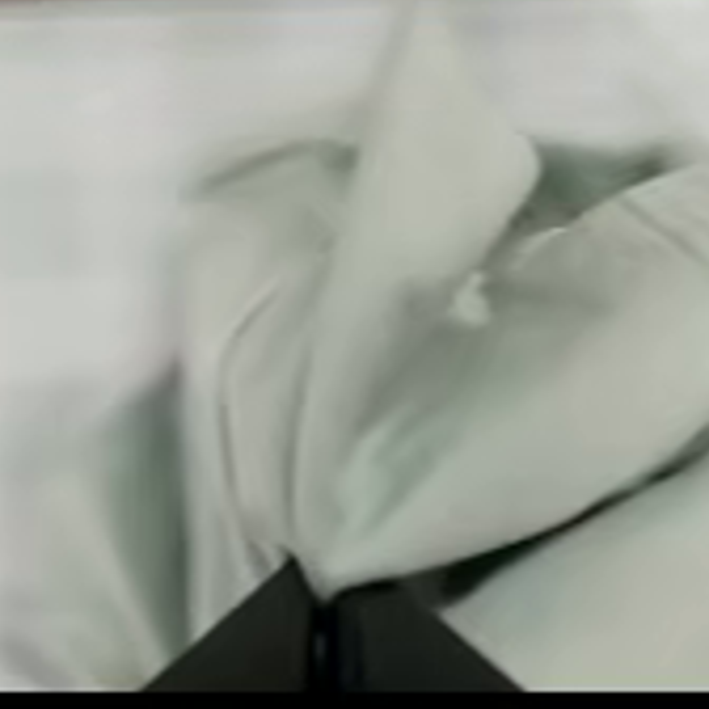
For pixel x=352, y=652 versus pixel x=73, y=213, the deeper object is pixel x=73, y=213.
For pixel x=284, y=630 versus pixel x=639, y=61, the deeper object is pixel x=639, y=61.
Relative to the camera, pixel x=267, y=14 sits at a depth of 15in.
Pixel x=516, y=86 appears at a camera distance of 14in.
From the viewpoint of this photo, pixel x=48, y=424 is 15in away.
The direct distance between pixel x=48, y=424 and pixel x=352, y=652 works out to 10in.
